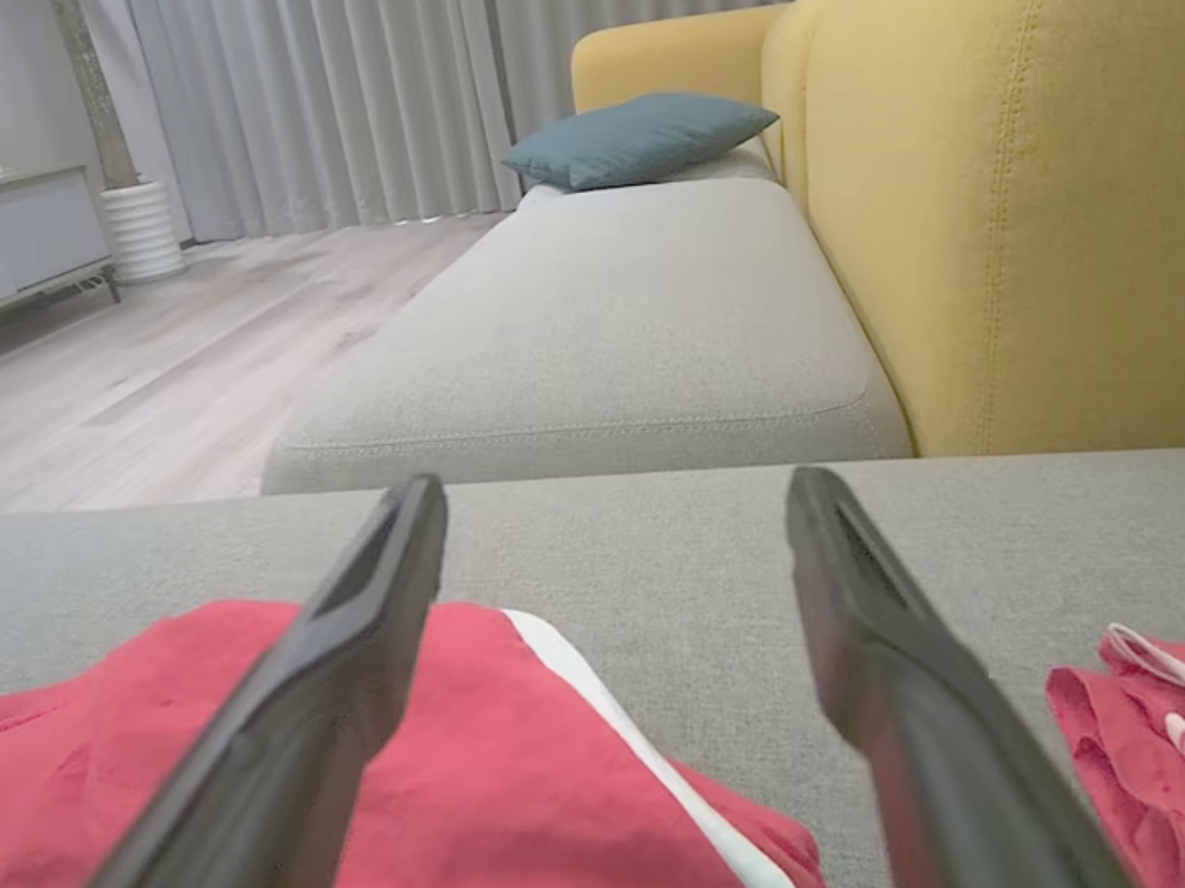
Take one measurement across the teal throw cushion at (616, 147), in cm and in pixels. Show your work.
Physical size ≈ 50.6 cm
Edges: (524, 174), (753, 107)
Apparent size = sqrt((753 - 524)^2 + (174 - 107)^2) = 239 px
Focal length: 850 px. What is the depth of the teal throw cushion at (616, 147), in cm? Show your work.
Depth = focal length * physical size / apparent size = 850 * 50.6 / 239 = 180.0 cm
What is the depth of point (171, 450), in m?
1.68
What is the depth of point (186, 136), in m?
3.93
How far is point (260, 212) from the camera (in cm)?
403.6
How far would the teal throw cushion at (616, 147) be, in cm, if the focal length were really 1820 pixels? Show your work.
Depth = focal length * physical size / apparent size = 1820 * 50.6 / 239 = 385.3 cm
